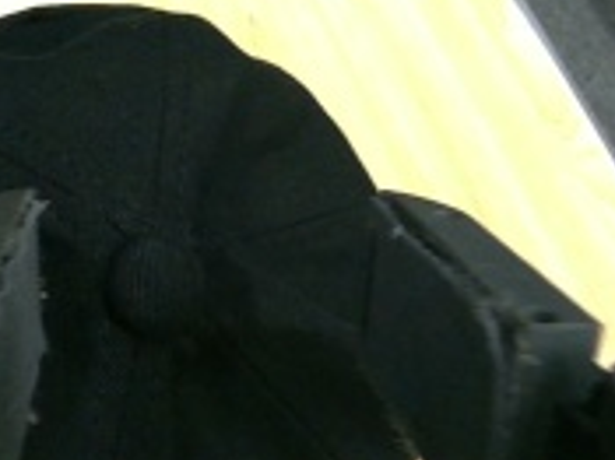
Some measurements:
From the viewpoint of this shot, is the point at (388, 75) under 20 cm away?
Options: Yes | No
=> No
